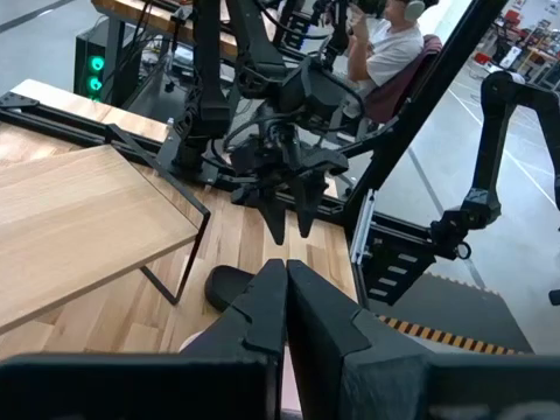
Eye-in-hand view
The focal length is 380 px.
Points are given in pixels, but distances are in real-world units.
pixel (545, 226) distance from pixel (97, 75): 14 ft
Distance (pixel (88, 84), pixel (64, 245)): 7 ft
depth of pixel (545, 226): 13 ft
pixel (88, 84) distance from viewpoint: 7 ft
